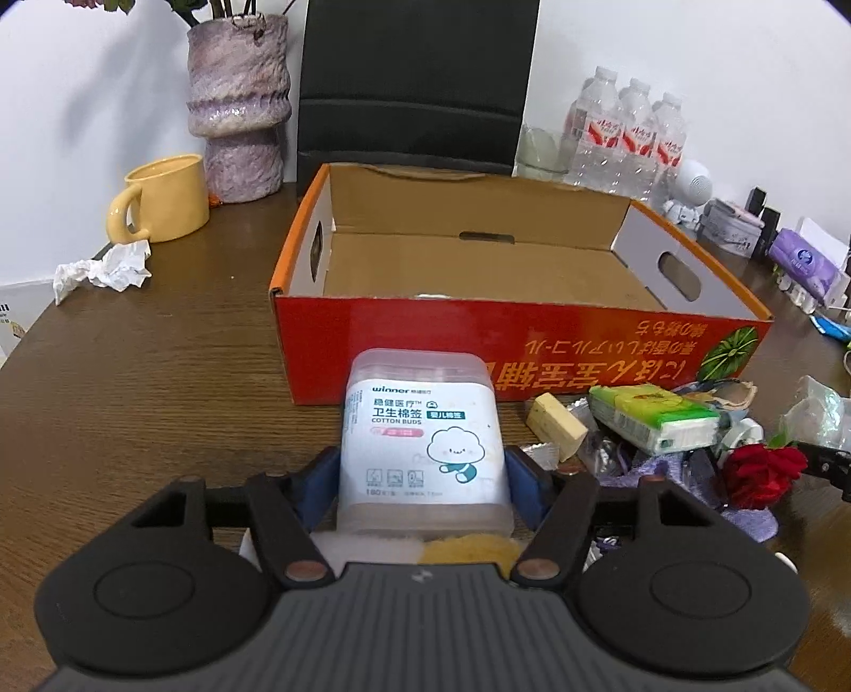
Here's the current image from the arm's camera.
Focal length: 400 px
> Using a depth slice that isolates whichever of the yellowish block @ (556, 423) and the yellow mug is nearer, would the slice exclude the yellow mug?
yes
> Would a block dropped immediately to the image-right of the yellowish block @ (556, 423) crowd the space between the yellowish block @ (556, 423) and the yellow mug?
no
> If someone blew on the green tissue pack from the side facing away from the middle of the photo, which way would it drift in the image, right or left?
left
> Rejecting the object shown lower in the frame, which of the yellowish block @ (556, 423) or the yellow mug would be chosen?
the yellow mug
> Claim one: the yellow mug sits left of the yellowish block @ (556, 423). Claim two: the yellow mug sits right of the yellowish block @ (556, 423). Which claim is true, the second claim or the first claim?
the first claim
